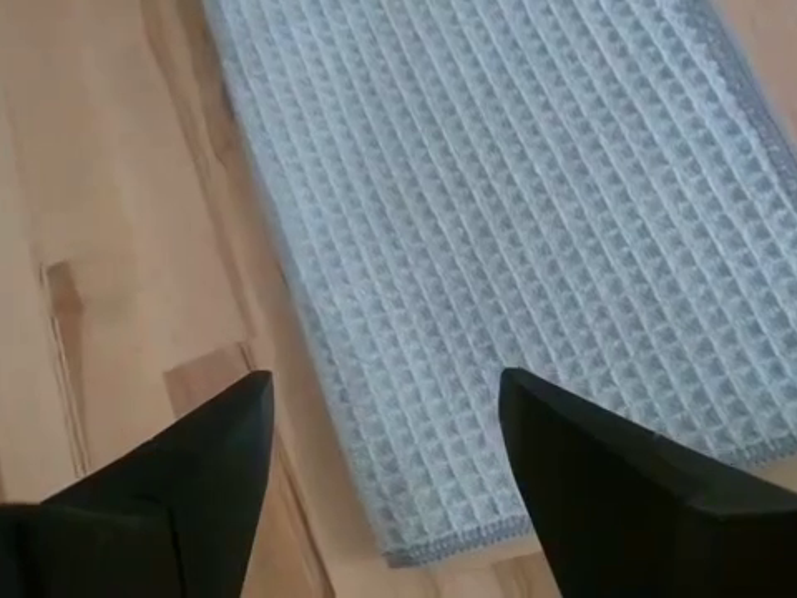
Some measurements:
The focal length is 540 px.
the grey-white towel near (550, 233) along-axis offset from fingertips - 3.5 in
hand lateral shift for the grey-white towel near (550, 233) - right 2.5 in
